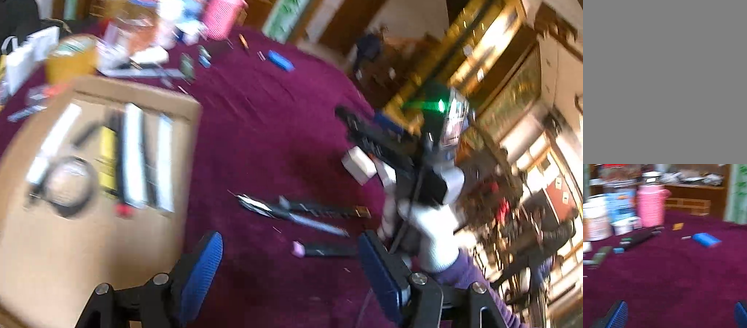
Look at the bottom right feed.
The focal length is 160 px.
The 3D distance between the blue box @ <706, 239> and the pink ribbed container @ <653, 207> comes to 20.1 cm.
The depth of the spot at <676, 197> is 120.2 cm.
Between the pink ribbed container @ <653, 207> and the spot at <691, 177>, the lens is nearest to the pink ribbed container @ <653, 207>.
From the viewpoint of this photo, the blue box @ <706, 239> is 44.8 cm away.
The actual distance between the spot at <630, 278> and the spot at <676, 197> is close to 100.1 cm.
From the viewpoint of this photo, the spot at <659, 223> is 56.0 cm away.
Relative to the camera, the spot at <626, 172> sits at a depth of 49.4 cm.
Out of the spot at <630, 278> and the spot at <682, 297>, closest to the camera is the spot at <682, 297>.
